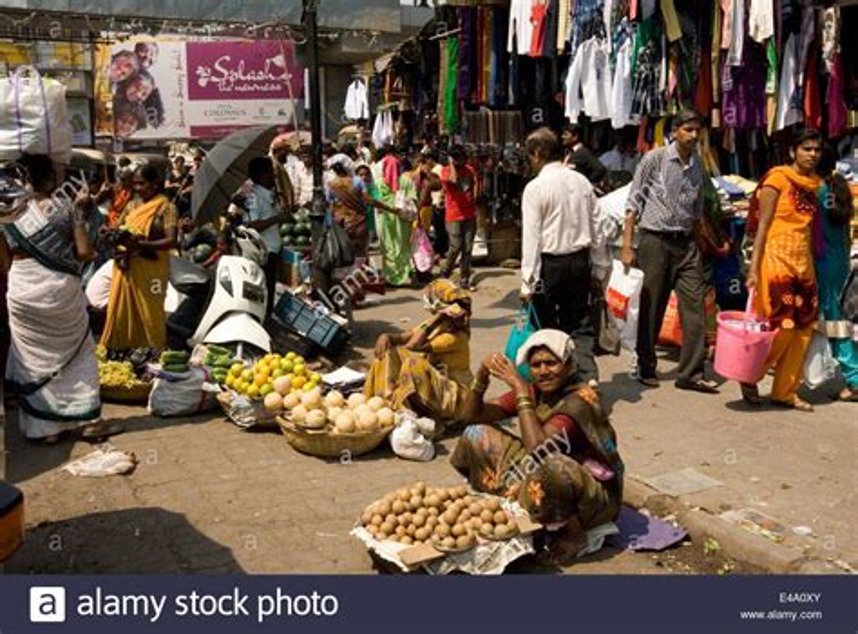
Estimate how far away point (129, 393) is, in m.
6.77
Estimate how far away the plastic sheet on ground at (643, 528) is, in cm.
436.3
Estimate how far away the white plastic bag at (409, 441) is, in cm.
548.4
